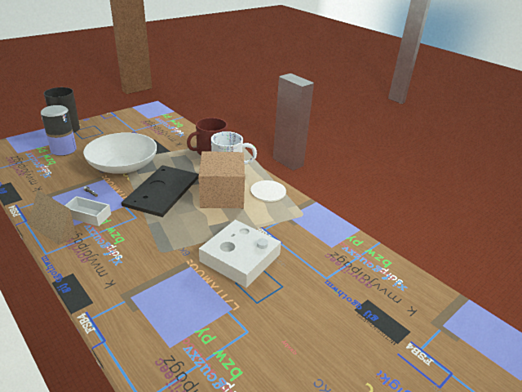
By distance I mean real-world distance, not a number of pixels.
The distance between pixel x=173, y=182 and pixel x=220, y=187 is 6.2 inches.
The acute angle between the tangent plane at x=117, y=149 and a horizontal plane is 35 deg.
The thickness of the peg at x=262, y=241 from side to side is 0.9 inches.
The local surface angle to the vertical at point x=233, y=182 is 0 deg.
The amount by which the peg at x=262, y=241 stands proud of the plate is 0.4 inches.
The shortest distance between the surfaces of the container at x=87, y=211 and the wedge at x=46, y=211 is 0.9 inches.
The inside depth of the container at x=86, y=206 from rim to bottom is 0.9 inches.
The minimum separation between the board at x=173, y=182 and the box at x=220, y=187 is 0.7 inches.
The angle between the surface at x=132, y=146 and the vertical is 52 deg.
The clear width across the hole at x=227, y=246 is 1.2 inches.
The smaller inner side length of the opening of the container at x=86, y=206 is 1.6 inches.
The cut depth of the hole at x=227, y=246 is 0.6 inches.
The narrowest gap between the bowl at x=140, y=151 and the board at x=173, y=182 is 1.0 inches.
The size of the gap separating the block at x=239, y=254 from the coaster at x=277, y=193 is 5.3 inches.
